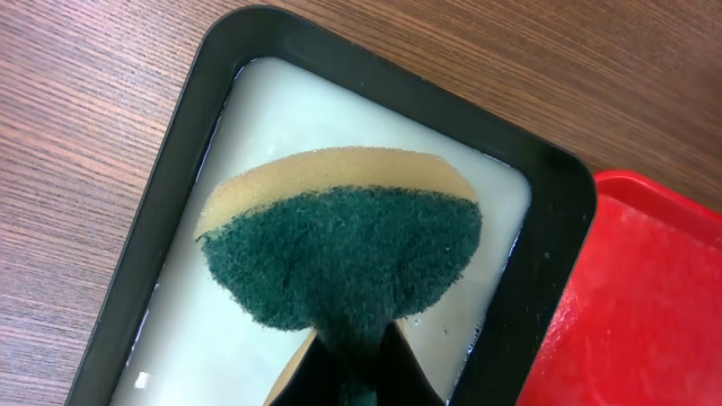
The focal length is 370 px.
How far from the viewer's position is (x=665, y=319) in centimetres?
23.9

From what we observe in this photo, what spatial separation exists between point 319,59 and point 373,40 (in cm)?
4.1

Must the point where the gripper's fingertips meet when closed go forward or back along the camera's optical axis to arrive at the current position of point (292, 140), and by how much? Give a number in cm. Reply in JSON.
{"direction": "forward", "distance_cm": 8.5}

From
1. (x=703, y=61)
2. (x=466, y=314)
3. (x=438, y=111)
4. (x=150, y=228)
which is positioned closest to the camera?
(x=150, y=228)

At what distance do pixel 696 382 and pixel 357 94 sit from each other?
0.300 m

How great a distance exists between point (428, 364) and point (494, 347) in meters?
0.038

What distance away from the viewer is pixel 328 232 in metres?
0.067

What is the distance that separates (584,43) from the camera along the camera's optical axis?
20.9cm

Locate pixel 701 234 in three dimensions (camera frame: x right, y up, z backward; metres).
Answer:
(0.218, -0.019, -0.232)

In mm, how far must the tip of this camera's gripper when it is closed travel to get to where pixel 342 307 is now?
28

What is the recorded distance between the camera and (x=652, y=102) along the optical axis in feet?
0.731

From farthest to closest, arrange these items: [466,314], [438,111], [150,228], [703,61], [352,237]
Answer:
[703,61]
[466,314]
[438,111]
[150,228]
[352,237]

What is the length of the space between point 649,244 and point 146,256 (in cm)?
28.4

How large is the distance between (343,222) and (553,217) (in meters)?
0.161

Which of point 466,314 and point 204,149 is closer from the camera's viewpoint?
point 204,149

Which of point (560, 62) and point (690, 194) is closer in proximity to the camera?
point (560, 62)

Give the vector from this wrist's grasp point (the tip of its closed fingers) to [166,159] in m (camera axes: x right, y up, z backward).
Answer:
(-0.072, 0.050, -0.042)

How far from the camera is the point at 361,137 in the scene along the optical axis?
7.34 inches

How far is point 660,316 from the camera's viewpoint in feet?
0.780

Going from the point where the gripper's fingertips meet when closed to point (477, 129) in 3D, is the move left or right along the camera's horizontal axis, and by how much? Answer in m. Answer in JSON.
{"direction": "right", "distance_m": 0.056}

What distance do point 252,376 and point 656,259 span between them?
255mm

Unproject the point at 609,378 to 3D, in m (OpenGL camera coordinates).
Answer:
(0.161, -0.113, -0.235)

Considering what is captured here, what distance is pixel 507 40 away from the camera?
20.0 cm

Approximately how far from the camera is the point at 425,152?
194mm

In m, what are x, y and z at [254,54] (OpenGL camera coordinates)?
(-0.049, 0.068, -0.167)

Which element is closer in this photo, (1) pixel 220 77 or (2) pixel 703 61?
(1) pixel 220 77

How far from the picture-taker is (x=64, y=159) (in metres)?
0.164
